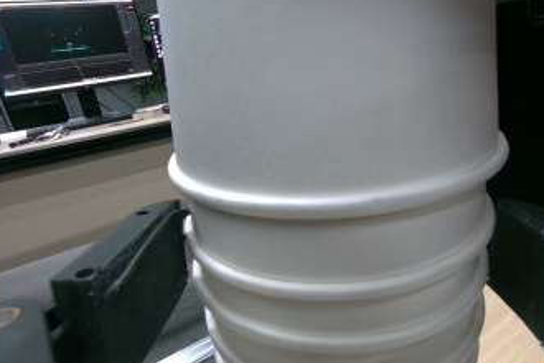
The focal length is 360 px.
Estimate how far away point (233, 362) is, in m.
0.08
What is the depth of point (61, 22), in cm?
142.9
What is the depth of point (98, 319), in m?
0.06
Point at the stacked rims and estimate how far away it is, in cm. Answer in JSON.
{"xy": [338, 264], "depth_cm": 6.0}
